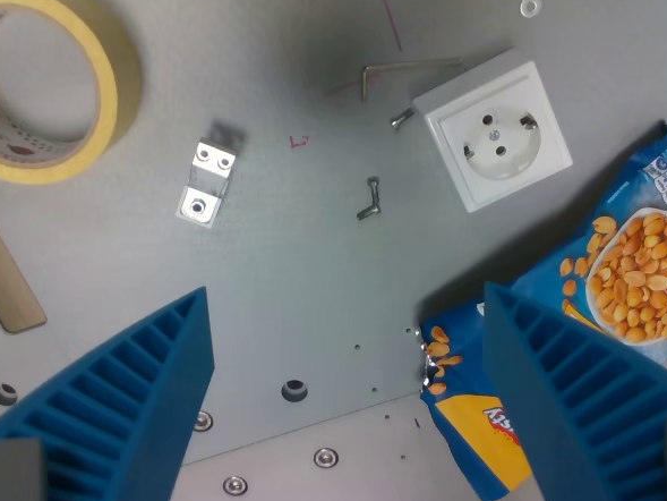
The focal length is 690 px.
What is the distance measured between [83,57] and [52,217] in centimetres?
10.3

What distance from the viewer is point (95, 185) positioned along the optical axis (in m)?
0.426

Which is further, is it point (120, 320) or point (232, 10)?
point (120, 320)

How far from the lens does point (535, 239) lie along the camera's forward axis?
0.443 m

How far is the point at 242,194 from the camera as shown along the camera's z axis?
16.88 inches

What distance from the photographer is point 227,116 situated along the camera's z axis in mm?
408

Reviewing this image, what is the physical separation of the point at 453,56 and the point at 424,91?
25 mm

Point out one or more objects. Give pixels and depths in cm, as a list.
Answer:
- allen key (390, 66): 39.6 cm
- blue peanut bag (632, 266): 40.9 cm
- tiny washer (530, 6): 38.5 cm
- little bolt (374, 194): 42.7 cm
- small metal bracket (207, 184): 40.4 cm
- white wall socket (498, 134): 38.0 cm

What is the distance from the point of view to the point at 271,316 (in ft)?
1.527

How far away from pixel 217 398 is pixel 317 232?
14.7 centimetres

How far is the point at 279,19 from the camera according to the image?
1.269 feet

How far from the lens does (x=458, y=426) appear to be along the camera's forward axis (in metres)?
0.467

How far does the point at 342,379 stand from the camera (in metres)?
0.487

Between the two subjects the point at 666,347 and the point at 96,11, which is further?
the point at 666,347

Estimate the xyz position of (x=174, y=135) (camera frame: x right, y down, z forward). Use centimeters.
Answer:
(-9.4, -6.9, 41.3)

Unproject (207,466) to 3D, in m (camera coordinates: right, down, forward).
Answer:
(-0.095, 0.163, 0.519)

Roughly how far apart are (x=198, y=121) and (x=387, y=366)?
21.0 centimetres
